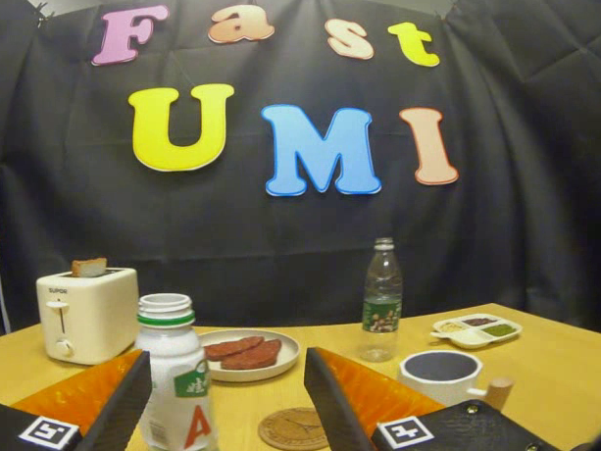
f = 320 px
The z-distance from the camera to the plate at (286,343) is 0.493m.
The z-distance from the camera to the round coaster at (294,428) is 0.253m.
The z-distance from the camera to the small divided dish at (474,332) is 0.500m.
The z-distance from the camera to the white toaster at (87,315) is 0.369m.
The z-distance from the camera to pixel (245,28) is 0.870m.
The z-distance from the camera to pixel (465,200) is 0.922m.
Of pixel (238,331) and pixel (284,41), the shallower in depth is pixel (238,331).
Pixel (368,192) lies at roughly 0.879m from the camera.
